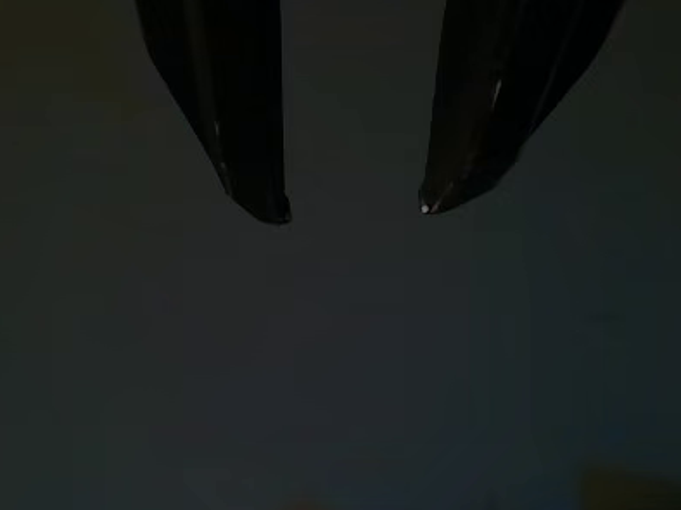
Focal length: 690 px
Input: Am I right that the spot at pixel (441,140) is closer to the camera than the spot at pixel (185,315), or not?
Output: Yep
Input: For this image, determine the depth of the spot at pixel (128,427). Answer in a sentence.
Output: I'd say 5.5 inches.
Input: i need the depth for the spot at pixel (363,484)
Tell me briefly.
Output: About 5.6 inches from the camera.
Input: Compute the depth of the spot at pixel (203,433) in camera coordinates. Tell me briefly.
Output: Approximately 5.6 inches.
Input: Looking at this photo, what's the depth of the spot at pixel (384,455)? Tell me briefly.
Output: Estimated at 5.7 inches.
